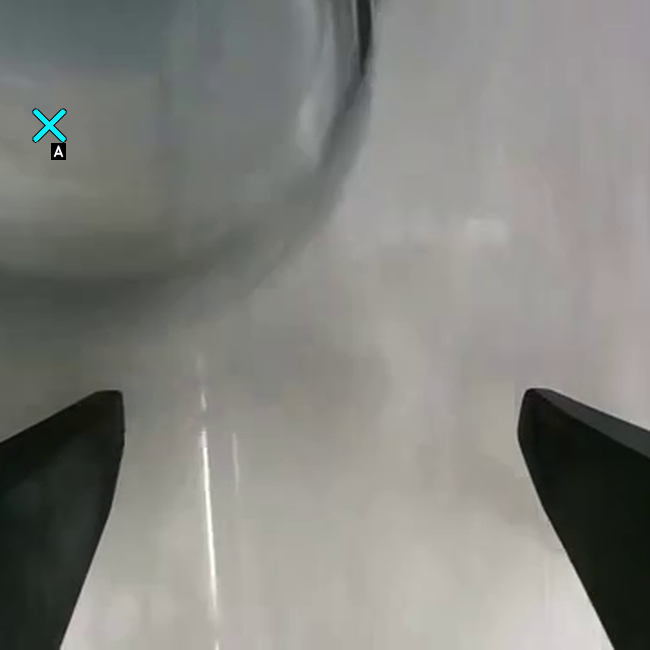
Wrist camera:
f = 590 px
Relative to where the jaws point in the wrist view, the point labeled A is 2.1 inches up.
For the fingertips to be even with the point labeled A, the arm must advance 0.7 inches.
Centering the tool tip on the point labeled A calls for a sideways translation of 2.1 inches to the left.
